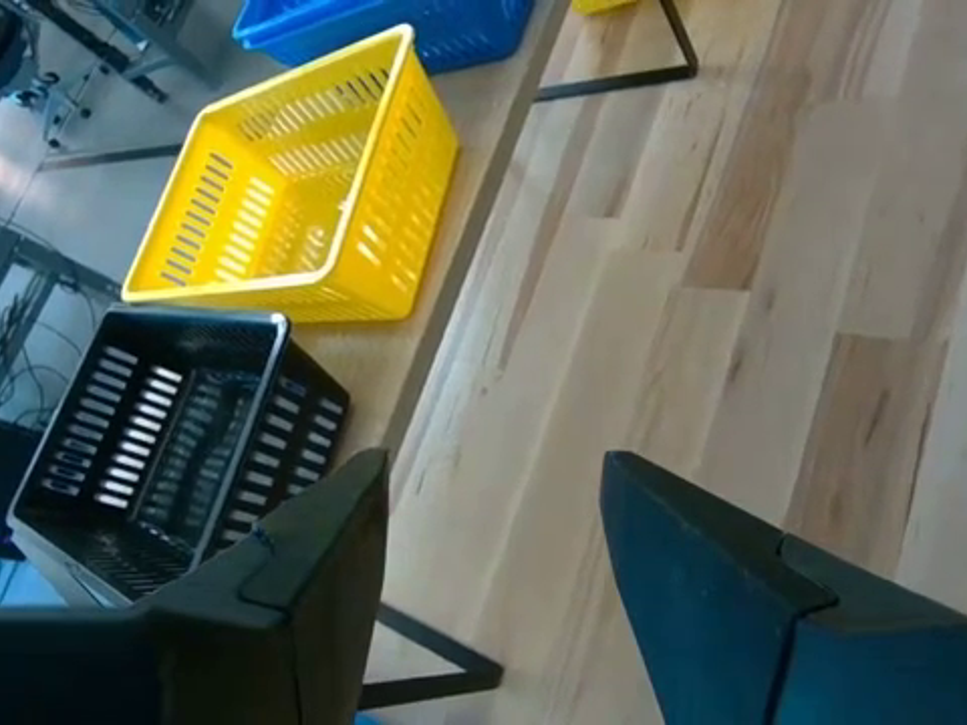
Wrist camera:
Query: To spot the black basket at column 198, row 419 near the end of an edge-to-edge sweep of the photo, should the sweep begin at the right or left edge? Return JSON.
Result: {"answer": "right"}
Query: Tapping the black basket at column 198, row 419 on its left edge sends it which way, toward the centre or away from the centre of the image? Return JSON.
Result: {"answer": "toward the centre"}
